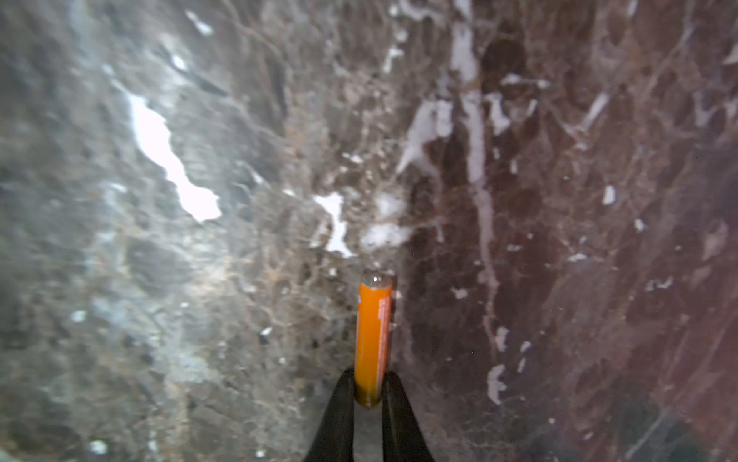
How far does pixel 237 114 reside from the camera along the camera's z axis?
0.214 ft

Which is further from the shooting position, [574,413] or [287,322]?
[574,413]

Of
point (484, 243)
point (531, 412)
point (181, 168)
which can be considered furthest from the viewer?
point (531, 412)

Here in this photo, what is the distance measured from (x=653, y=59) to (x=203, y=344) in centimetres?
16.0

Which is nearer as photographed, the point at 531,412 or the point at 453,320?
the point at 453,320

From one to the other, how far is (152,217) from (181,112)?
0.027m

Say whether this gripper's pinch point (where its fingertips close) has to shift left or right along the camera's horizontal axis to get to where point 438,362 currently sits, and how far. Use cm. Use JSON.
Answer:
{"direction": "right", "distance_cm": 2.9}

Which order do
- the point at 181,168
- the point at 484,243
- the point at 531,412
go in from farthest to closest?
the point at 531,412, the point at 484,243, the point at 181,168

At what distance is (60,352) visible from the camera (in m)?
0.076

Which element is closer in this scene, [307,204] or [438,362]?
[307,204]

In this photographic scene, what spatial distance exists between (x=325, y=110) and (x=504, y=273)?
7.8 cm

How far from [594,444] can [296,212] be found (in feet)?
0.610

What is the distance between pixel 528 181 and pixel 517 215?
1.1 cm

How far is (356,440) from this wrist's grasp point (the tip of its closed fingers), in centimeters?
3.0

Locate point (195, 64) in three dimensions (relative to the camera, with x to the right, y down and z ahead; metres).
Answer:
(-0.040, -0.039, 0.061)

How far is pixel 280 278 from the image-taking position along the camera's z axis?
0.263ft

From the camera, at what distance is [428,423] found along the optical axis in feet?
0.362

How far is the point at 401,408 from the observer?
0.239 ft

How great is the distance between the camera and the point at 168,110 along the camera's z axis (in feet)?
0.206

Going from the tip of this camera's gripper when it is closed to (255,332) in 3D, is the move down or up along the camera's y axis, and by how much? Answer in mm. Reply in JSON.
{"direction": "up", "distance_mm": 22}

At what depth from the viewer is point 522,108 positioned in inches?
2.98

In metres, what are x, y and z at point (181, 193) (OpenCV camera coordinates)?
(-0.049, -0.011, 0.069)

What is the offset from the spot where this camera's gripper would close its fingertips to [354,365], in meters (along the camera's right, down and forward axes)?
(-0.003, -0.008, 0.000)

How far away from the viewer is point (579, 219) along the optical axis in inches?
3.57

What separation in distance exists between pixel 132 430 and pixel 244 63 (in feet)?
0.380

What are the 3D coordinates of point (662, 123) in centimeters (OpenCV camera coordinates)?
(9.7, -3.6, 8.4)

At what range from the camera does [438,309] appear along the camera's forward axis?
0.093 metres
